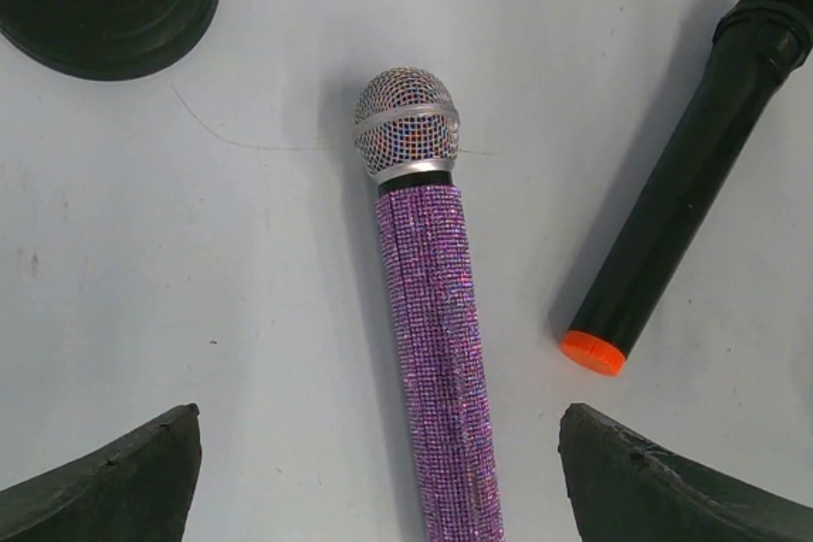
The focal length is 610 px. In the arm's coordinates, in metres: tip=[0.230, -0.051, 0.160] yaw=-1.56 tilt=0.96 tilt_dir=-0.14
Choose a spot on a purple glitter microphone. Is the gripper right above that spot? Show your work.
Purple glitter microphone: pixel (405, 134)
Where the gripper would land: (318, 403)
Error right in the picture ≈ 0.033 m
Error up in the picture ≈ 0.119 m
Picture right, in the arm's axes = (cos(yaw), sin(yaw)) = (cos(-1.56), sin(-1.56)) = (0.011, -1.000)
Picture up, in the arm's axes = (-sin(yaw), cos(yaw)) = (1.000, 0.011)
Move = error right × picture right + error up × picture up = 0.033 × (0.011, -1.000) + 0.119 × (1.000, 0.011) = (0.119, -0.032) m
New position = tip + move = (0.230, -0.051) + (0.119, -0.032) = (0.349, -0.083) m
Length of the move = √(0.119² + (-0.032)²) = 0.123 m
Lined up (within 0.02 m)? 0.123 ≥ 0.02, so no
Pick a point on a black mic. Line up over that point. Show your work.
Black mic: pixel (764, 41)
Where the gripper would land: (318, 403)
Error right in the picture ≈ 0.230 m
Error up in the picture ≈ 0.188 m
Picture right, in the arm's axes = (cos(yaw), sin(yaw)) = (cos(-1.56), sin(-1.56)) = (0.011, -1.000)
Picture up, in the arm's axes = (-sin(yaw), cos(yaw)) = (1.000, 0.011)
Move = error right × picture right + error up × picture up = 0.230 × (0.011, -1.000) + 0.188 × (1.000, 0.011) = (0.191, -0.228) m
New position = tip + move = (0.230, -0.051) + (0.191, -0.228) = (0.421, -0.279) m
Length of the move = √(0.191² + (-0.228)²) = 0.297 m
Lined up before the move (within 0.02 m)? 0.297 ≥ 0.02, so no
